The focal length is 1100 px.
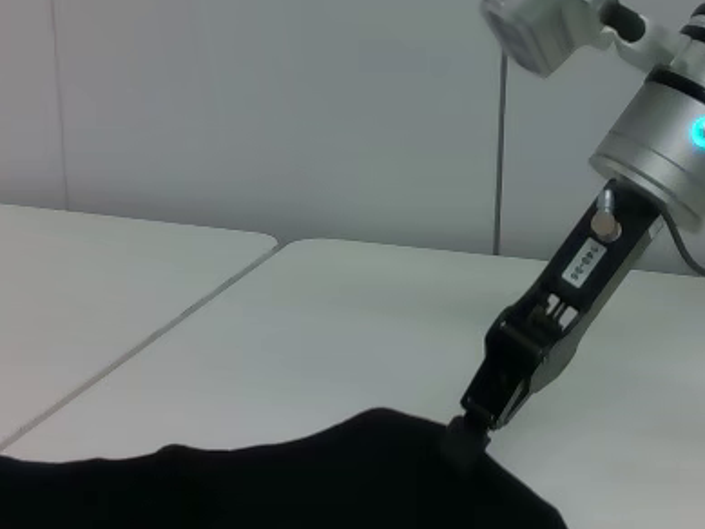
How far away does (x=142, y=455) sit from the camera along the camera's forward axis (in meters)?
0.524

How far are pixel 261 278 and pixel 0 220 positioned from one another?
0.265m

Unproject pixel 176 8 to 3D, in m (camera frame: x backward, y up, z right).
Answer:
(-0.893, 0.210, -0.144)

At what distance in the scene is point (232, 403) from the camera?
0.607 m

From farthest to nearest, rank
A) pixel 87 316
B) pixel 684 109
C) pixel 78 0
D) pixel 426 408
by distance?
1. pixel 78 0
2. pixel 87 316
3. pixel 426 408
4. pixel 684 109

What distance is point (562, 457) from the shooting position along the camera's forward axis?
0.551 meters

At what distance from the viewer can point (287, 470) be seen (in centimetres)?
51.7

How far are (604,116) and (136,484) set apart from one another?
1.579ft

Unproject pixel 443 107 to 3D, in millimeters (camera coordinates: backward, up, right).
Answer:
(-857, 123, 71)

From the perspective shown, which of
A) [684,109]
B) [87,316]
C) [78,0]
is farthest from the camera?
[78,0]

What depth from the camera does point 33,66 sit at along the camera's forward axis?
3.103ft

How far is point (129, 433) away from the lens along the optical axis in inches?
22.47

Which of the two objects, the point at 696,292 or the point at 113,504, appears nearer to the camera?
the point at 113,504

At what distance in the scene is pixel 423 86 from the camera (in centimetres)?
85.6

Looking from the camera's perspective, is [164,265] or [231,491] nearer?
[231,491]

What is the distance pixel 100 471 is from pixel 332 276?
1.086ft

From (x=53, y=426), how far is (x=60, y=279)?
0.232 meters

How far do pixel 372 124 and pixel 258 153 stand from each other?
0.103m

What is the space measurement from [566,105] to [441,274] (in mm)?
161

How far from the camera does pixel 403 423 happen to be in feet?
1.828

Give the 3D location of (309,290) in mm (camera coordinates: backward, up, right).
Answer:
(-779, -19, -31)

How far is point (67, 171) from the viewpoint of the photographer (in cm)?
97.0

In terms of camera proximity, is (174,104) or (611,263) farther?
(174,104)
